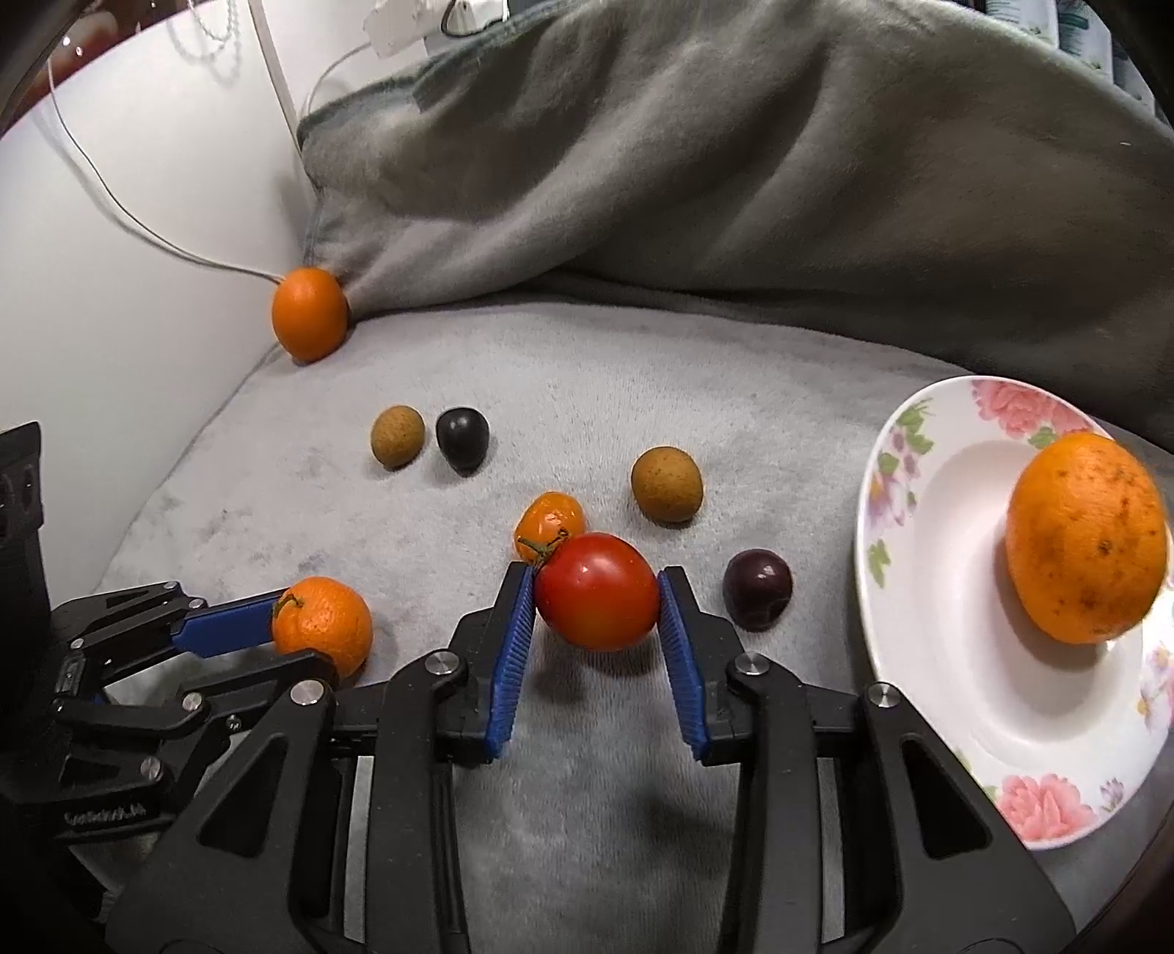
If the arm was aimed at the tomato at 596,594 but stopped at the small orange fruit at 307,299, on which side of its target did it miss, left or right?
Left.

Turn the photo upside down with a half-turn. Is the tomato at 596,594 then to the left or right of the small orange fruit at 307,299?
Left.

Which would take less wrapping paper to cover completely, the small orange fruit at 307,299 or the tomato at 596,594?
The tomato.

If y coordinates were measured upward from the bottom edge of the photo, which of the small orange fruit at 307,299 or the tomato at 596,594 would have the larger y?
The small orange fruit.

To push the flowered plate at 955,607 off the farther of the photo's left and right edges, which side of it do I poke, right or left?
Right.

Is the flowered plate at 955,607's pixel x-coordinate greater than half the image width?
Yes.

